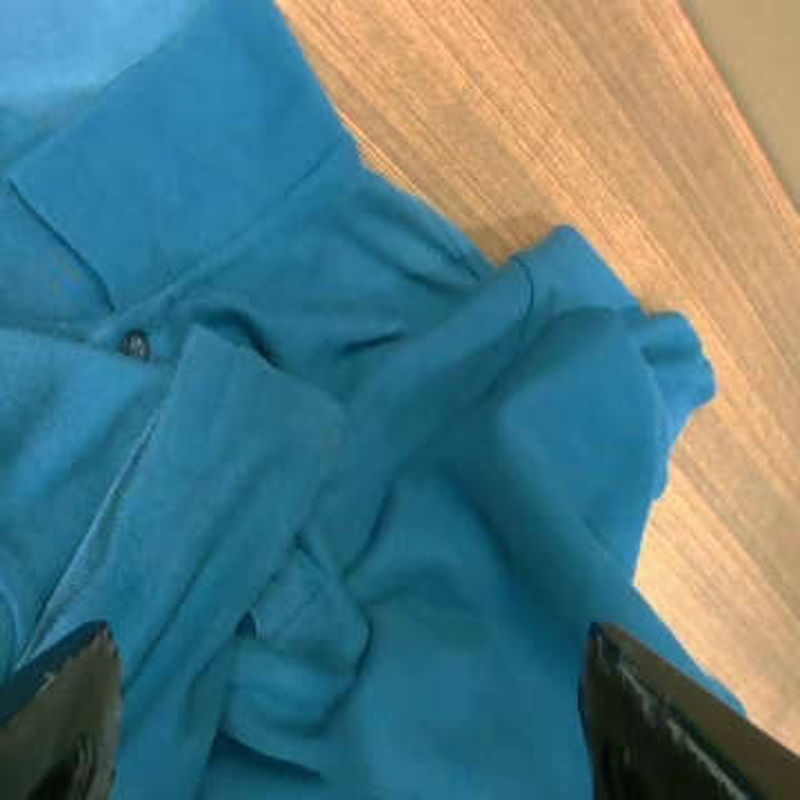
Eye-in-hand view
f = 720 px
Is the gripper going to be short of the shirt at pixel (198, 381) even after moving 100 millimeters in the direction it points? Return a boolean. True
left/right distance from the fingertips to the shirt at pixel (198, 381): Measured sideways from the fingers, the position of the shirt at pixel (198, 381) is 52 millimeters left.
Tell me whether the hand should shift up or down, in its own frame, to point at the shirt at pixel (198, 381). To aim directly at the shirt at pixel (198, 381), the end effector must shift, in its own frame, down.
